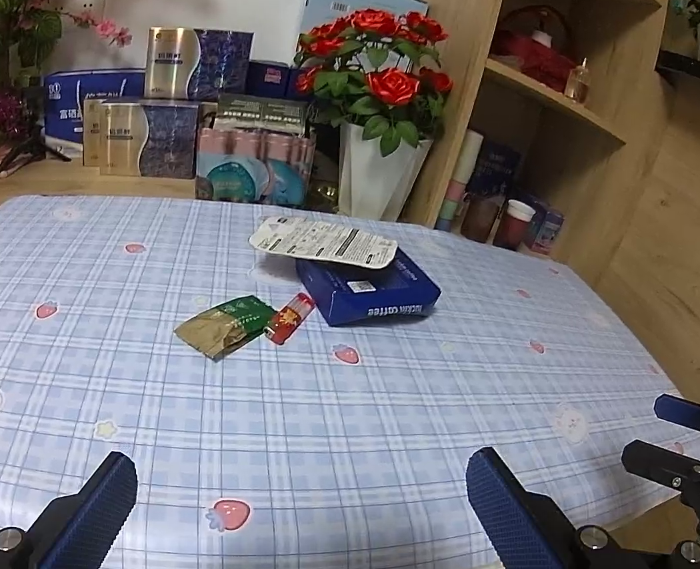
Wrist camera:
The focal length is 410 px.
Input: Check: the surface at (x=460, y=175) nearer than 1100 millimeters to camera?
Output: Yep
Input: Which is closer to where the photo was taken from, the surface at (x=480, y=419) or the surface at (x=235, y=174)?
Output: The surface at (x=480, y=419)
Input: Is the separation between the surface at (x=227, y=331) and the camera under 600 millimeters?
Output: Yep
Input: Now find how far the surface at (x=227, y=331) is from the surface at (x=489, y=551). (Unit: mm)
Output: 306 millimeters
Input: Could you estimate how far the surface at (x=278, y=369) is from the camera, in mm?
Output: 370 millimeters
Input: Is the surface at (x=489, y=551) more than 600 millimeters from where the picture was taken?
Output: Nope
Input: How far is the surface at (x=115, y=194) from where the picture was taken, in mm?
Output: 682 millimeters
